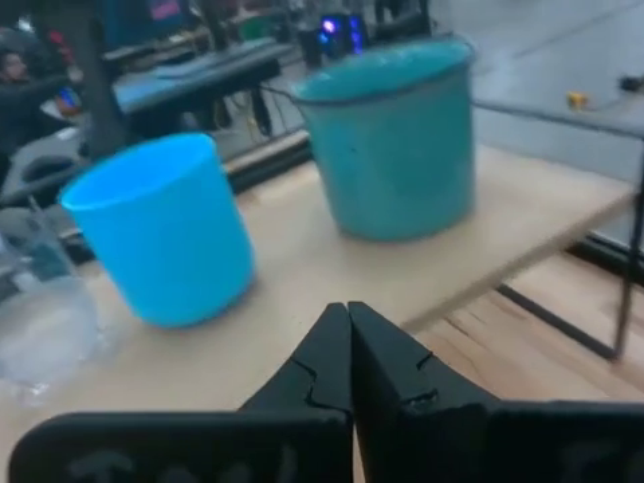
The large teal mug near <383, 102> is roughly 0.090 meters across.
